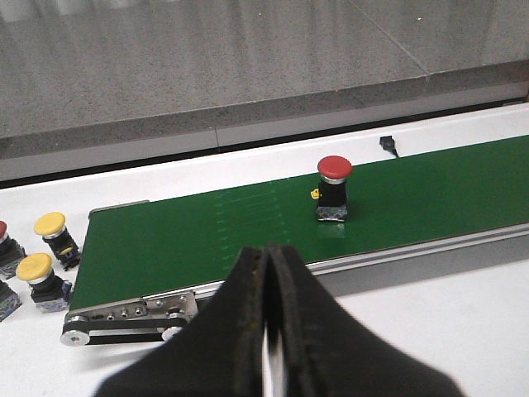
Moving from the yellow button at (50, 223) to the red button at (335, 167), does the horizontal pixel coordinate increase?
Yes.
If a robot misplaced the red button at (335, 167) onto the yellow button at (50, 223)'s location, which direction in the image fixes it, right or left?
Right.
